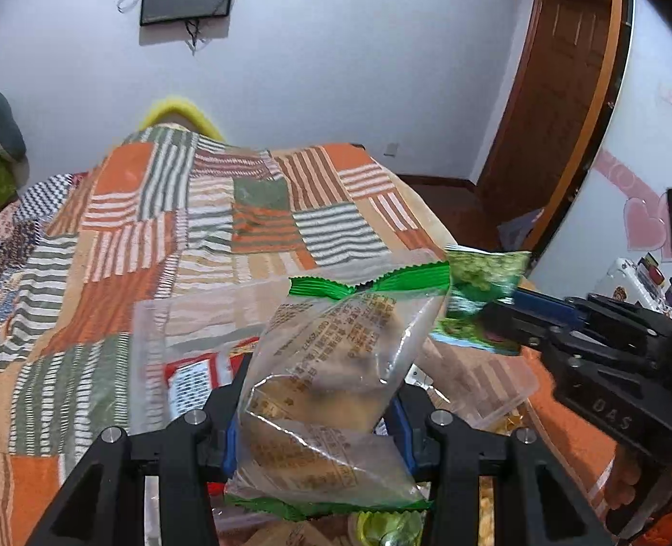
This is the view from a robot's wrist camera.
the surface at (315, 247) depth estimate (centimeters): 47
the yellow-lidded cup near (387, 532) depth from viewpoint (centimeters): 12
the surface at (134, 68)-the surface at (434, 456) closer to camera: surface at (434, 456)
